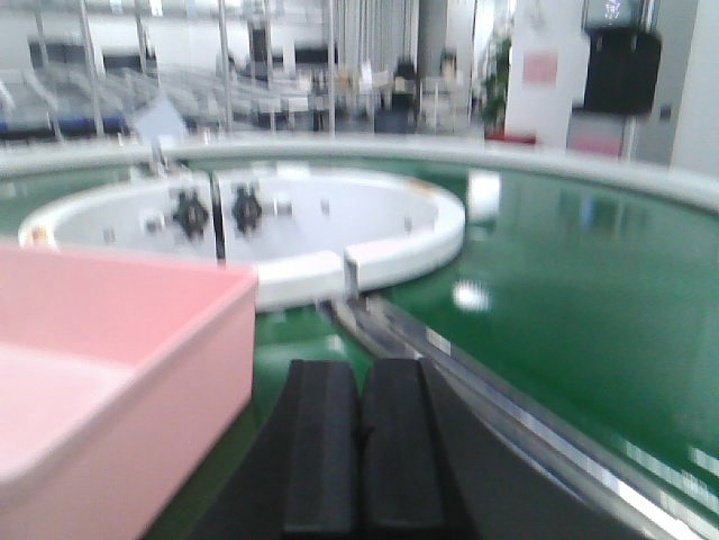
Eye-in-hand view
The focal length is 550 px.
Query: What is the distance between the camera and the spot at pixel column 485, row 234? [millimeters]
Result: 877 mm
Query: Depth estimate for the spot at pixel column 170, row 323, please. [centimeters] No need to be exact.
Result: 45 cm
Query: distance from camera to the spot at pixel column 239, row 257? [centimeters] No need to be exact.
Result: 111 cm
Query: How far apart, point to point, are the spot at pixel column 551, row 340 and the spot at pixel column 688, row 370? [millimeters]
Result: 116 mm
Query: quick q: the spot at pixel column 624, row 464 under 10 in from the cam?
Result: nope
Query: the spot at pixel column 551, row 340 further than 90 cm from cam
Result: nope
